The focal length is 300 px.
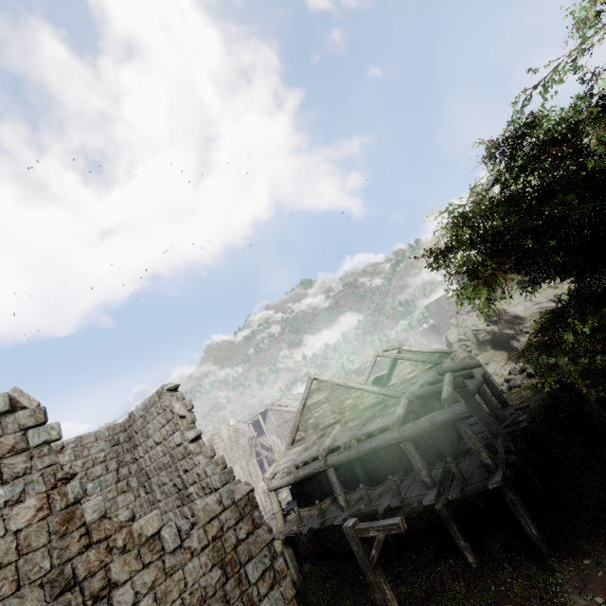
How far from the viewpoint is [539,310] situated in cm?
2791

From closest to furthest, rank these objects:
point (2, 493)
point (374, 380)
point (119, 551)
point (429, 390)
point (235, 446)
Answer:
point (2, 493), point (119, 551), point (429, 390), point (374, 380), point (235, 446)

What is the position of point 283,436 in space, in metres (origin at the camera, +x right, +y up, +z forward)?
(-2.79, -19.26, 43.56)

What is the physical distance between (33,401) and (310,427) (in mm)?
14318

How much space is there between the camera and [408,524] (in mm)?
14227

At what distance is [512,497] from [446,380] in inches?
172

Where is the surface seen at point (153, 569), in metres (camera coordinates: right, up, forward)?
(-2.98, -5.32, 6.05)

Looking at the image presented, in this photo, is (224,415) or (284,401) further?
(284,401)

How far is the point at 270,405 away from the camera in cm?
4531

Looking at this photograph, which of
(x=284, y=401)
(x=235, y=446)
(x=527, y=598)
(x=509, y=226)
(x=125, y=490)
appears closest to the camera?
(x=509, y=226)

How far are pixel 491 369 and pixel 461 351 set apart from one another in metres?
7.01

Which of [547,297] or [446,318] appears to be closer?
[547,297]

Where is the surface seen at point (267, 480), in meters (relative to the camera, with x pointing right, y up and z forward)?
(-1.95, -9.76, 16.66)

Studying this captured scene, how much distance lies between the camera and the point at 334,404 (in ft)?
55.6

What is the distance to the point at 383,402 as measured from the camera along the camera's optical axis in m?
15.3

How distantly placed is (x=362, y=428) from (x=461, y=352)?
14.6 meters

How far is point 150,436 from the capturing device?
1083 centimetres

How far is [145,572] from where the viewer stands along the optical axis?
19.5 feet

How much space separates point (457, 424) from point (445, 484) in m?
2.56

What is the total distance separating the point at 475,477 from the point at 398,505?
10.3 ft

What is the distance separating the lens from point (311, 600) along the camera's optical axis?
13766mm

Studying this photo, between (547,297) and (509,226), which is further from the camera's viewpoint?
(547,297)

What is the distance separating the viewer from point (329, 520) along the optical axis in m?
13.9
